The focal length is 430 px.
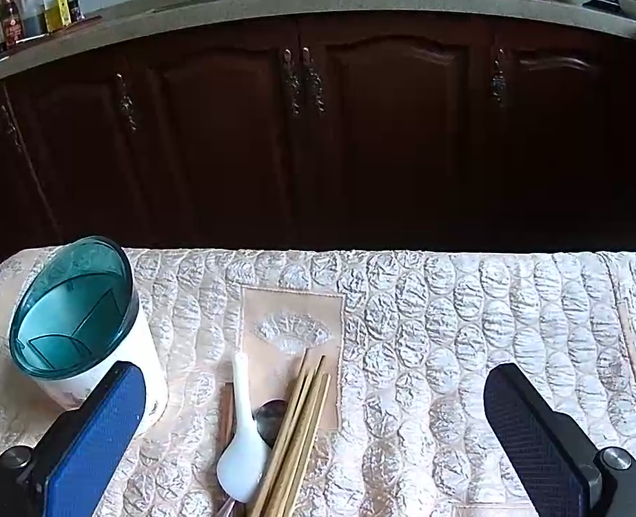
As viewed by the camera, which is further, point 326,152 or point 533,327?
point 326,152

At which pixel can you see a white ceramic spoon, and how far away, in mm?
(243, 450), 313 mm

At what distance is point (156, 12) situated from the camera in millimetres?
768

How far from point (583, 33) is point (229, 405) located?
985 millimetres

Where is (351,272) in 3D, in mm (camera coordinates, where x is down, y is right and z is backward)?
(14, 32, -413)

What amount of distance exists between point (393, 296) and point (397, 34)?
24.72 inches

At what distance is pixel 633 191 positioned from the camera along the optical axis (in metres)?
0.893

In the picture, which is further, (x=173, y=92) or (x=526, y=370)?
(x=173, y=92)

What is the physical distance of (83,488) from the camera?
2.87 inches

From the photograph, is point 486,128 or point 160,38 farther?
point 486,128

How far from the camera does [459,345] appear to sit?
0.374m

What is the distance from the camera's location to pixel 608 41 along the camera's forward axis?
709 mm

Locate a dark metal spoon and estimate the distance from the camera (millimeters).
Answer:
[271, 422], 335 millimeters

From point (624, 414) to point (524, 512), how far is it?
136 mm

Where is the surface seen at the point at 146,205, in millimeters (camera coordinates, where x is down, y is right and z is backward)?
(-141, -463, -1079)

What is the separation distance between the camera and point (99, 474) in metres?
0.081

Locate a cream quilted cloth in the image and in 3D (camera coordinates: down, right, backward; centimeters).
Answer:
(475, 324), at (6.3, 14.9, -38.1)

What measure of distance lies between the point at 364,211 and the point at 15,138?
1.005 meters

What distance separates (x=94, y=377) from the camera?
0.266 metres

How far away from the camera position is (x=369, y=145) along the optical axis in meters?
0.938
